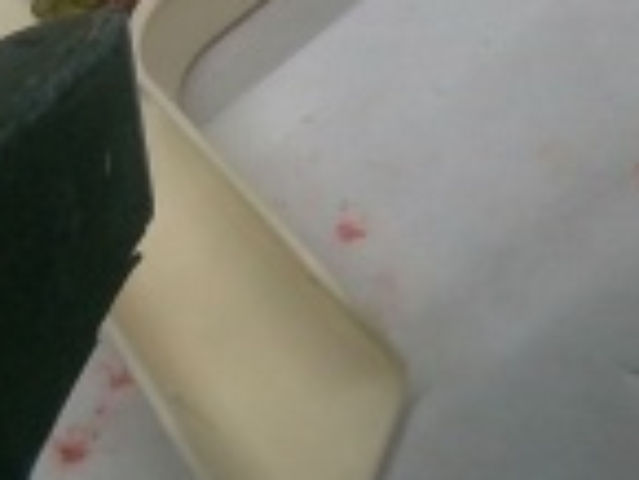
Question: whether point (306, 107) is farther from the viewer than point (41, 125)
[A] No
[B] Yes
Answer: [B] Yes

Question: Tell me the distance from the viewpoint to point (55, 451).
[A] 12.8 inches
[B] 2.8 inches
[C] 27.6 inches
[D] 5.9 inches
Answer: [D] 5.9 inches

Question: Work out how far point (588, 134) is from the camera's viewpoint.
[A] 5.6 inches
[B] 9.1 inches
Answer: [A] 5.6 inches

Question: If I'm looking through this camera, how far away is point (231, 292)?
[A] 6.0 inches
[B] 3.3 inches
[C] 1.8 inches
[D] 10.8 inches
Answer: [A] 6.0 inches

Question: distance from camera to point (557, 314)?
[A] 5.2 inches
[B] 2.9 inches
Answer: [A] 5.2 inches

Question: Point (240, 253) is how far from the camera?
[A] 6.1 inches
[B] 12.6 inches
Answer: [A] 6.1 inches

